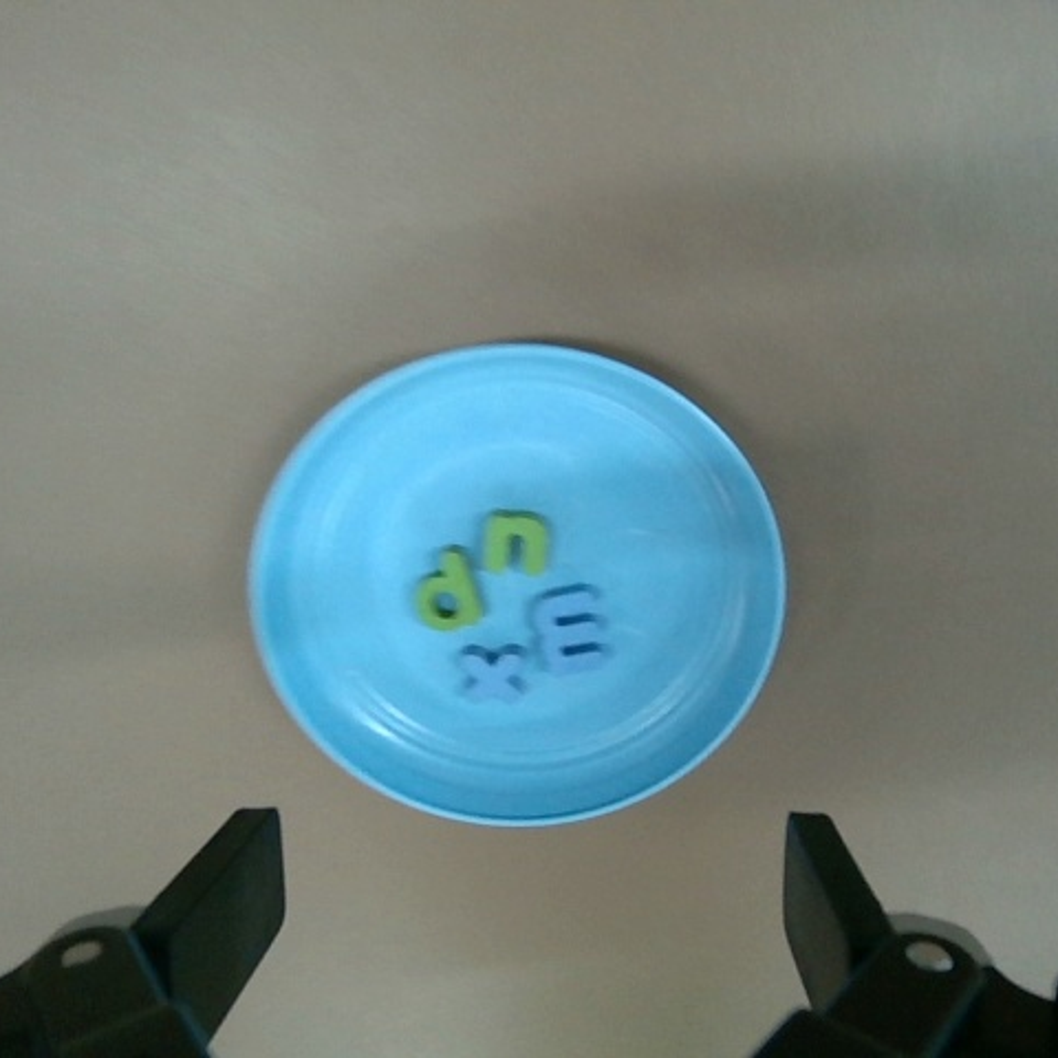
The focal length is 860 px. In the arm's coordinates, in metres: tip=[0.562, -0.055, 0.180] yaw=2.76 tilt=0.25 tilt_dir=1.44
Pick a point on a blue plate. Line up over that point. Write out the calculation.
Blue plate: at (519, 571)
Where the gripper would land: (530, 551)
Offset right in the picture ≈ -0.005 m
Offset up in the picture ≈ -0.011 m
Picture right, in the arm's axes = (cos(yaw), sin(yaw)) = (cos(2.76), sin(2.76)) = (-0.928, 0.372)
Picture up, in the arm's axes = (-sin(yaw), cos(yaw)) = (-0.372, -0.928)
Move = offset right × picture right + offset up × picture up = -0.005 × (-0.928, 0.372) + (-0.011) × (-0.372, -0.928) = (0.009, 0.008) m
Target = tip + move = (0.562, -0.055) + (0.009, 0.008) = (0.571, -0.047) m
Distance to move = √(0.009² + 0.008²) = 0.012 m
Lined up to begin with (within 0.02 m)? 0.012 < 0.02, so yes
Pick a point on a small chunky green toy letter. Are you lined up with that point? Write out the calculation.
Small chunky green toy letter: at (450, 605)
Where the gripper would land: (530, 551)
Offset right in the picture ≈ -0.033 m
Offset up in the picture ≈ -0.023 m
Picture right, in the arm's axes = (cos(yaw), sin(yaw)) = (cos(2.76), sin(2.76)) = (-0.928, 0.372)
Picture up, in the arm's axes = (-sin(yaw), cos(yaw)) = (-0.372, -0.928)
Move = offset right × picture right + offset up × picture up = -0.033 × (-0.928, 0.372) + (-0.023) × (-0.372, -0.928) = (0.039, 0.009) m
Target = tip + move = (0.562, -0.055) + (0.039, 0.009) = (0.601, -0.046) m
Distance to move = √(0.039² + 0.009²) = 0.040 m
Lined up (within 0.02 m)? 0.040 ≥ 0.02, so no
